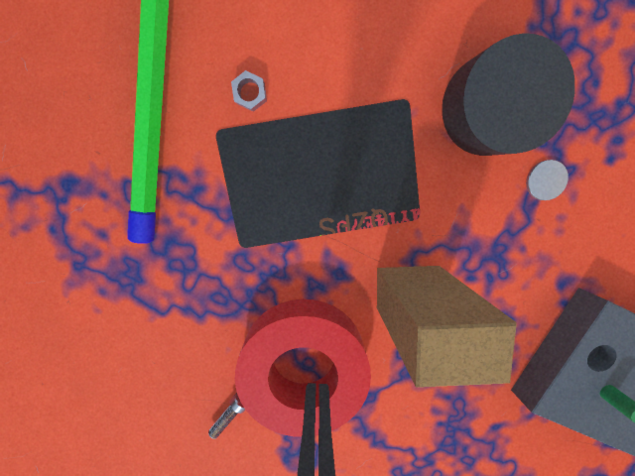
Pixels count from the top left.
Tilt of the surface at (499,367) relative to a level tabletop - 0°
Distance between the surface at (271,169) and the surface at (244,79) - 3.7 cm
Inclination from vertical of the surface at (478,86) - 90°
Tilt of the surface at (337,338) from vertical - 90°
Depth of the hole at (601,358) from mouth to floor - 0.9 cm
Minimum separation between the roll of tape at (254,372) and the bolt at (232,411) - 0.6 cm
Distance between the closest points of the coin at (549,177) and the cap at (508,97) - 1.4 cm
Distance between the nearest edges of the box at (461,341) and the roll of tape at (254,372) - 1.4 cm
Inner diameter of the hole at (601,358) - 1.4 cm
